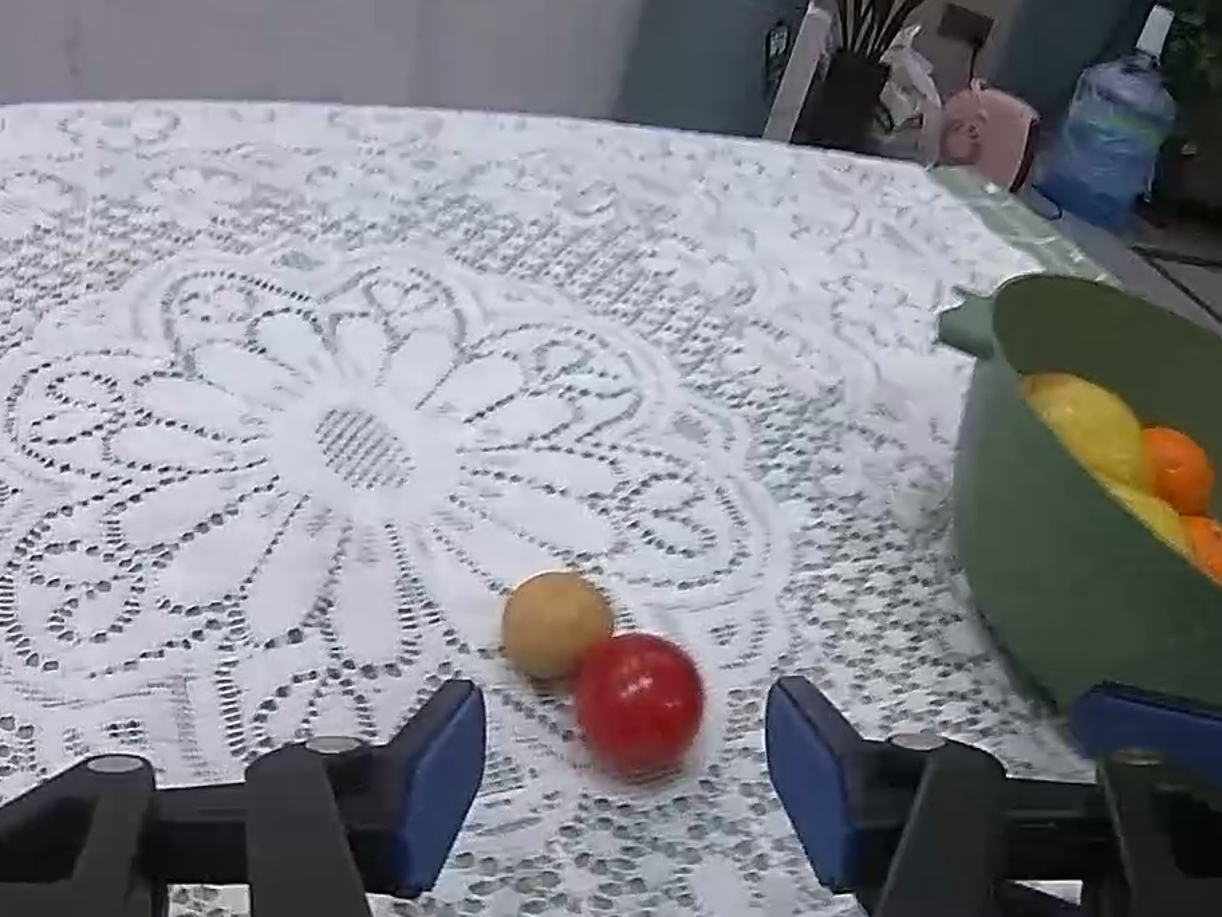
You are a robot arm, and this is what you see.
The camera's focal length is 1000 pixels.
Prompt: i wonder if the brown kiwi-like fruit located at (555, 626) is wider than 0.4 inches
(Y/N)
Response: Y

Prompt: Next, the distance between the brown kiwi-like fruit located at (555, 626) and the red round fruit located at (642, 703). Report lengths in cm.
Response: 2.8 centimeters

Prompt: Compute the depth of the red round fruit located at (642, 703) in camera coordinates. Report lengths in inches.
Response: 8.5 inches

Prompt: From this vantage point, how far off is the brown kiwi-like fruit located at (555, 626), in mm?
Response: 229 millimeters

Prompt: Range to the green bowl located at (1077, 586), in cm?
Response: 23.7 centimeters

